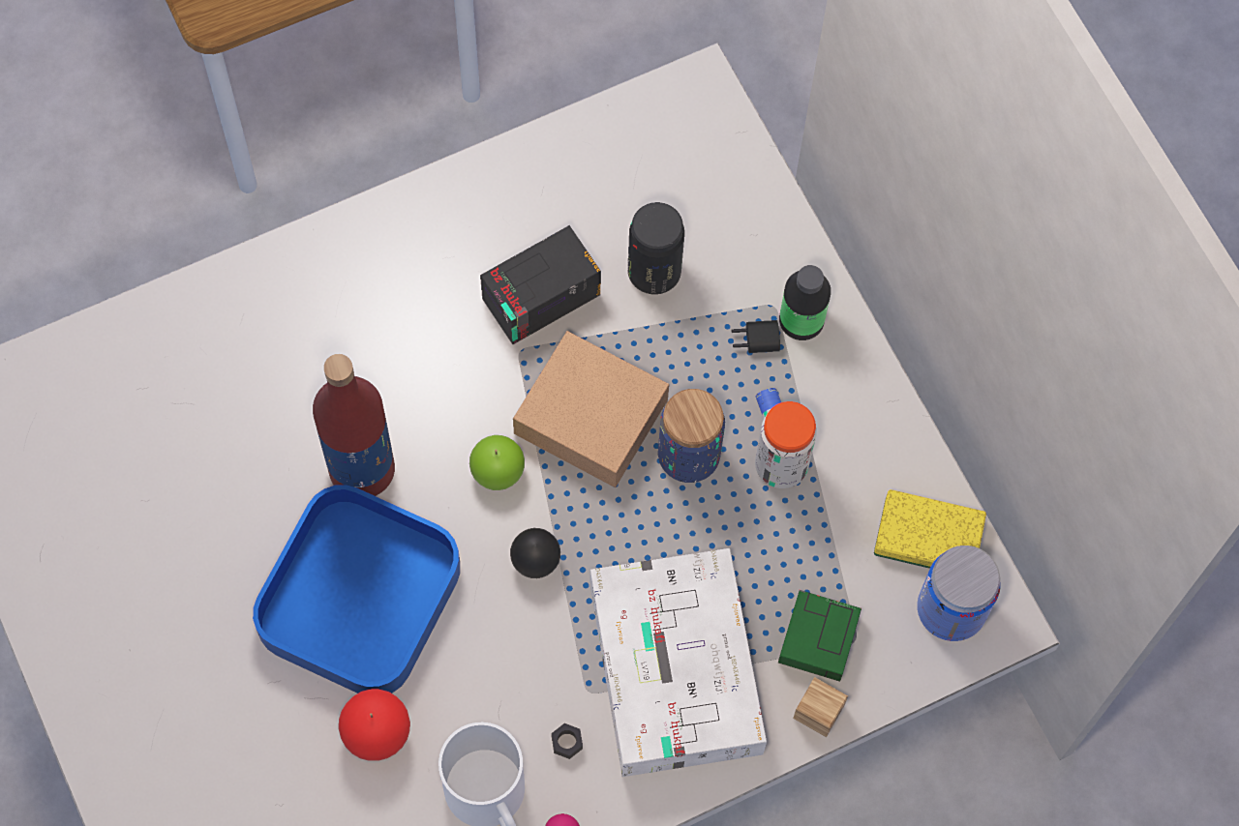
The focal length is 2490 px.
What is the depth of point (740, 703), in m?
2.689
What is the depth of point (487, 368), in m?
2.893
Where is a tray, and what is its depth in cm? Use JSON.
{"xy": [357, 590], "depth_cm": 278.9}
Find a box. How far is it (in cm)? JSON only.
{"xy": [819, 635], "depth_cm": 274.9}
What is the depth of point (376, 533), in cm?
281.4
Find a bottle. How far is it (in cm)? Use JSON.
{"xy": [804, 304], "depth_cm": 282.8}
